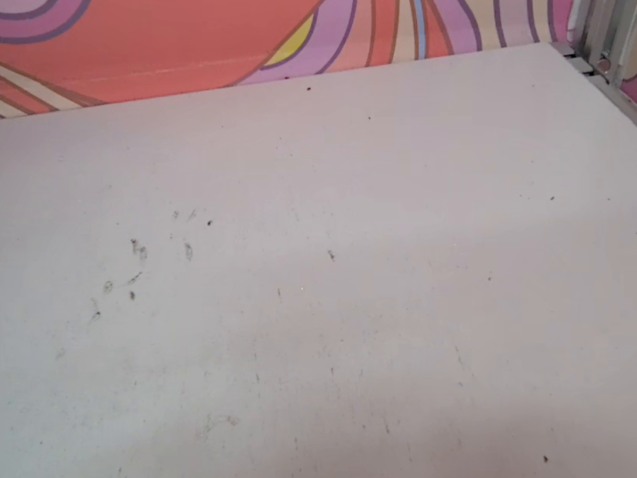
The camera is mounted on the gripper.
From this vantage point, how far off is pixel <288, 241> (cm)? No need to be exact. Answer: around 27 cm
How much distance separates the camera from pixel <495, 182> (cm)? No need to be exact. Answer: around 29 cm
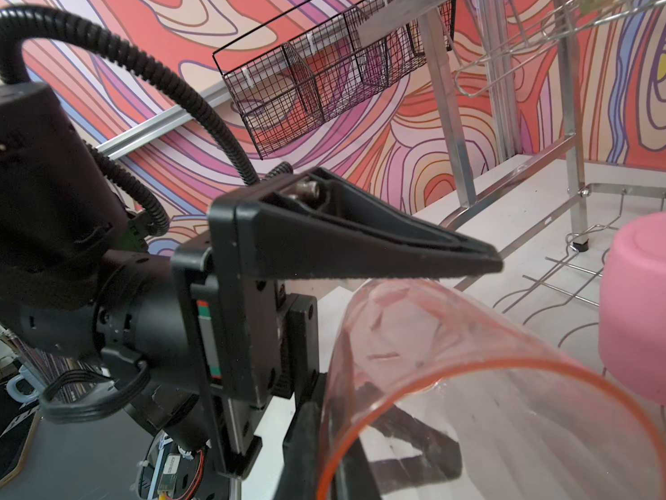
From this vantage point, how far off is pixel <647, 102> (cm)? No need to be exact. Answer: around 48 cm
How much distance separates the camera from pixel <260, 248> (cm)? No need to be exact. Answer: around 8 cm
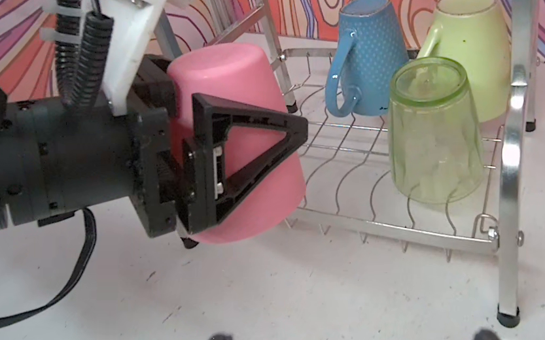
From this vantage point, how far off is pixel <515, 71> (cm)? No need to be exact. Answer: around 27 cm
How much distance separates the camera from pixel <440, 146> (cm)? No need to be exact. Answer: around 32 cm
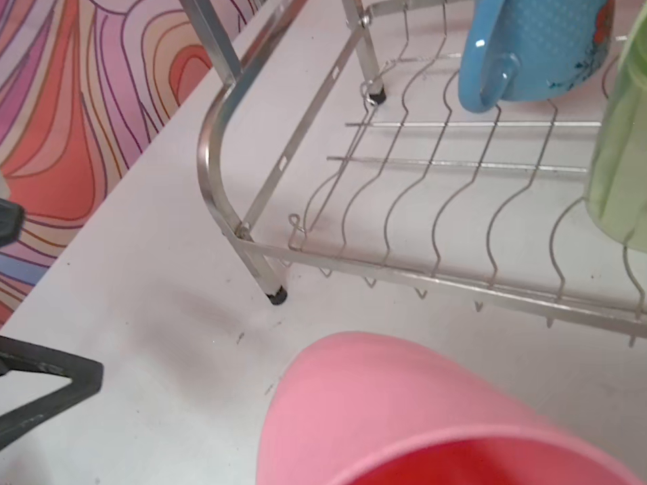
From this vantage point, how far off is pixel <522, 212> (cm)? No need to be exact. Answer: around 36 cm
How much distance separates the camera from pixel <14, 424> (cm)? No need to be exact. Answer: around 18 cm
